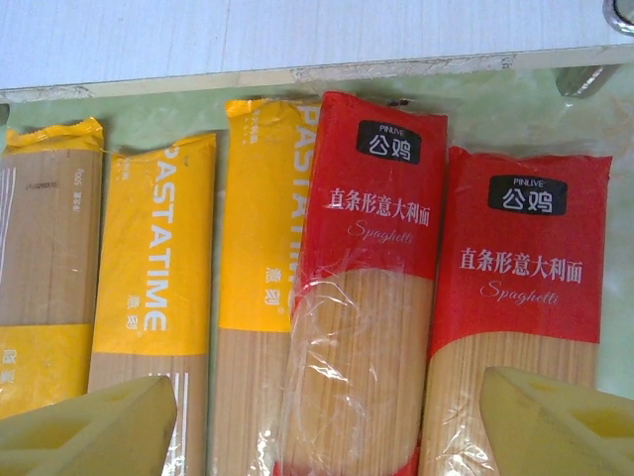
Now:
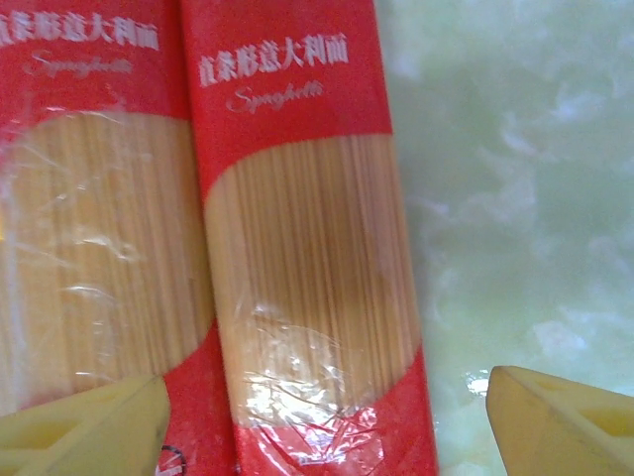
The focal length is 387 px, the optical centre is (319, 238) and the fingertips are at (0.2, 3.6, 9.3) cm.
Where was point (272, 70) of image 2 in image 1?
[521, 275]
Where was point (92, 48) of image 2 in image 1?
[392, 222]
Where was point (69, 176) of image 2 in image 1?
[357, 312]
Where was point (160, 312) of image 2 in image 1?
[392, 430]
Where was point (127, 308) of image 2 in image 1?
[373, 422]
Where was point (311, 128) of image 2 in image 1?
[541, 326]
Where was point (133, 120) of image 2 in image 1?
[405, 279]
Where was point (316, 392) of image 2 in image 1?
out of view
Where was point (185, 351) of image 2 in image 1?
[400, 464]
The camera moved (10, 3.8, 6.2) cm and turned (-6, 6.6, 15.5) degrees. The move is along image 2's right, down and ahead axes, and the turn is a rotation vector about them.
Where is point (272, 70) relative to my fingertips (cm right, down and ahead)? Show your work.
Match in image 1: (521, 275)
Lens distortion: small
With the camera's turn undone = (521, 275) rotated by (6, -6.6, -15.5) degrees = (465, 187)
Shift in x = 465 − 272 = 193 px
Pixels from centre = 465 − 319 = 146 px
Depth = (focal length × move right − pixels from centre × move ahead) ÷ shift = (387 × 10 − 146 × 6.2) ÷ 193 = (3870 − 905.2) ÷ 193 = 2964.8 ÷ 193 = 15.4 cm
Right of the camera = (x − centre x) × depth ÷ focal length = (272 − 319) × 15.4 ÷ 387 = -1.9 cm
Down from the camera = (y − centre y) × depth ÷ focal length = (70 − 238) × 15.4 ÷ 387 = -6.7 cm
From the fingertips = (right, down, depth) − fingertips = (-1.9, -6.7, 15.4) − (0.2, 3.6, 9.3) = (-2.1, -10.3, 6.1) cm
Would the fingertips close on that exact spot? no
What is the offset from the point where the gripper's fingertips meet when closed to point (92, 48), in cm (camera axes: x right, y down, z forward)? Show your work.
Match in image 1: (392, 222)
Lens distortion: small
With the camera's turn undone = (392, 222) rotated by (6, -6.6, -15.5) degrees = (335, 169)
Shift in x = 335 − 92 = 243 px
Pixels from centre = 335 − 319 = 16 px
Depth = (focal length × move right − pixels from centre × move ahead) ÷ shift = (387 × 10 − 16 × 6.2) ÷ 243 = (3870 − 99.2) ÷ 243 = 3770.8 ÷ 243 = 15.5 cm
Right of the camera = (x − centre x) × depth ÷ focal length = (92 − 319) × 15.5 ÷ 387 = -9.1 cm
Down from the camera = (y − centre y) × depth ÷ focal length = (48 − 238) × 15.5 ÷ 387 = -7.6 cm
From the fingertips = (right, down, depth) − fingertips = (-9.1, -7.6, 15.5) − (0.2, 3.6, 9.3) = (-9.3, -11.2, 6.2) cm
Would the fingertips close on that exact spot? no
